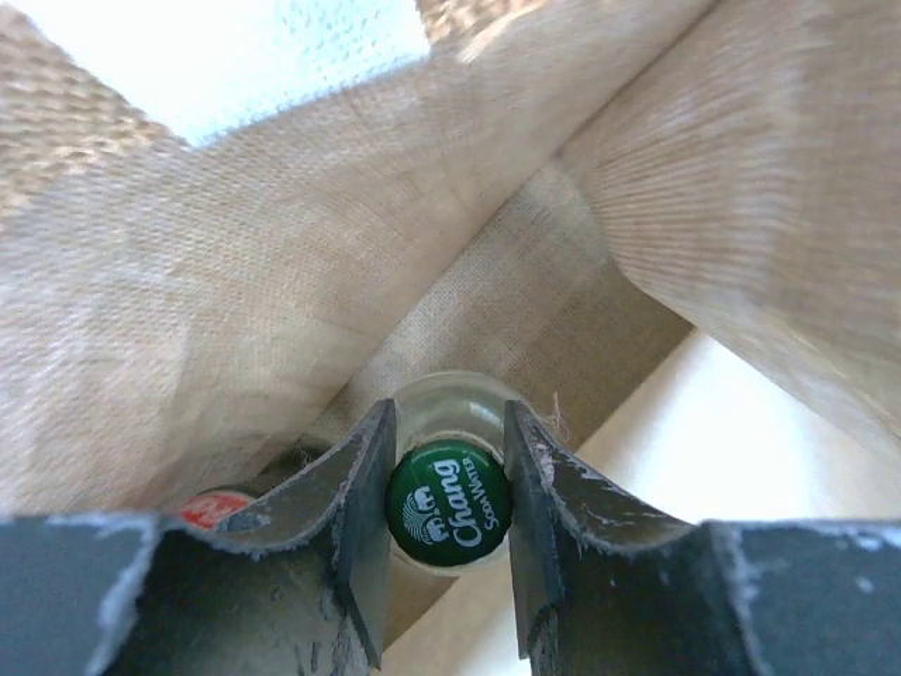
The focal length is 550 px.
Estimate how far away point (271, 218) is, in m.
0.141
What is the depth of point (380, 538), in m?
0.101
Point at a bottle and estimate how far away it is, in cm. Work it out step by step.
Pixel: (448, 500)
Endpoints: (395, 468), (506, 478)
Size in the image = √((506 - 395)² + (478 - 468)²) = 111 px
Real size ≈ 2.2 cm
Distance from the camera = focal length × real size / size in the image = 550 × 2.2 / 111 = 10.9 cm
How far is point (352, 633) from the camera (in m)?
0.078
